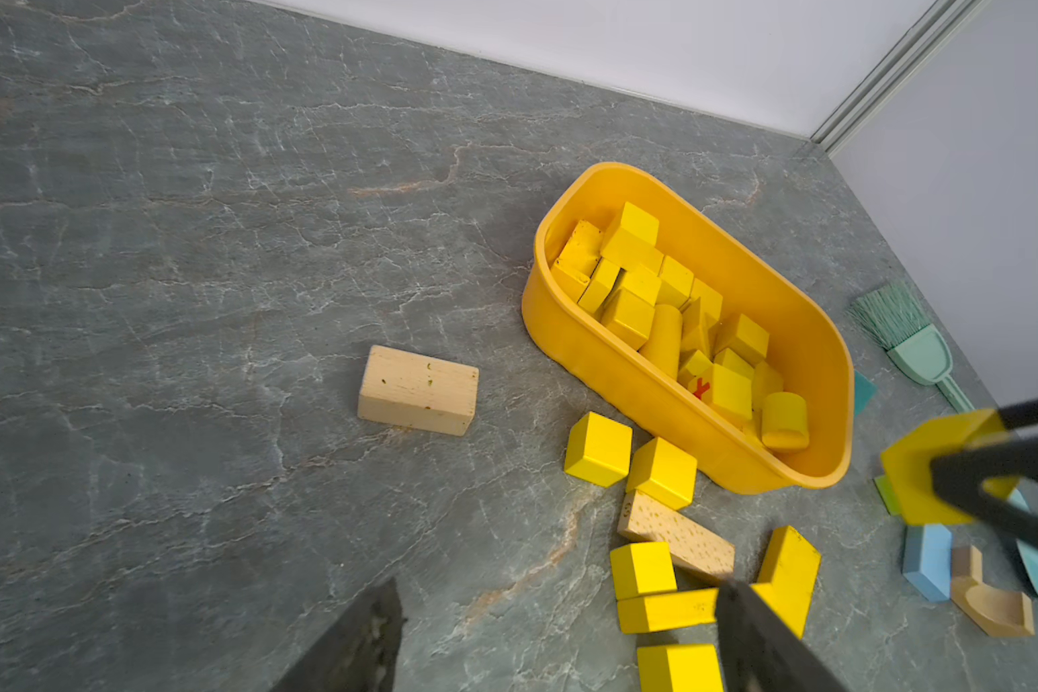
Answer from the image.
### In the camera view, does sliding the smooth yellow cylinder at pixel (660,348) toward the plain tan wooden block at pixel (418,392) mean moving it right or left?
left

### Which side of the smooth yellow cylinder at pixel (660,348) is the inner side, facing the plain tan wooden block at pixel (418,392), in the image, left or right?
left

